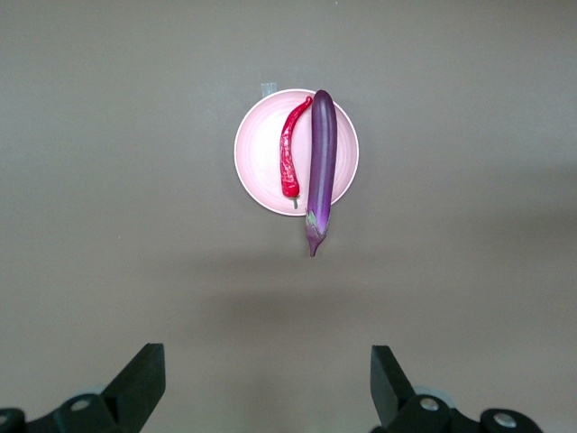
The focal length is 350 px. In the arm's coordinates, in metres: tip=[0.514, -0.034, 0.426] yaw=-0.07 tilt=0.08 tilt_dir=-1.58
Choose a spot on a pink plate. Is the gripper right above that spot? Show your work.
Pink plate: pixel (257, 148)
Where the gripper would land: (283, 215)
Offset right in the image ≈ -0.041 m
Offset up in the image ≈ 0.110 m
Image right, in the arm's axes = (cos(yaw), sin(yaw)) = (cos(-0.07), sin(-0.07)) = (0.998, -0.070)
Image up, in the arm's axes = (-sin(yaw), cos(yaw)) = (0.070, 0.998)
Move = offset right × image right + offset up × image up = -0.041 × (0.998, -0.070) + 0.110 × (0.070, 0.998) = (-0.033, 0.113) m
Target = tip + move = (0.514, -0.034) + (-0.033, 0.113) = (0.481, 0.079) m
Distance to move = √((-0.033)² + 0.113²) = 0.118 m
Lined up (within 0.02 m)? 0.118 ≥ 0.02, so no
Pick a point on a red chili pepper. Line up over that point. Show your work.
Red chili pepper: pixel (291, 189)
Where the gripper would land: (283, 215)
Offset right in the image ≈ 0.013 m
Offset up in the image ≈ 0.044 m
Image right, in the arm's axes = (cos(yaw), sin(yaw)) = (cos(-0.07), sin(-0.07)) = (0.998, -0.070)
Image up, in the arm's axes = (-sin(yaw), cos(yaw)) = (0.070, 0.998)
Move = offset right × image right + offset up × image up = 0.013 × (0.998, -0.070) + 0.044 × (0.070, 0.998) = (0.016, 0.043) m
Target = tip + move = (0.514, -0.034) + (0.016, 0.043) = (0.530, 0.009) m
Distance to move = √(0.016² + 0.043²) = 0.046 m
Already lined up (within 0.02 m)? 0.046 ≥ 0.02, so no
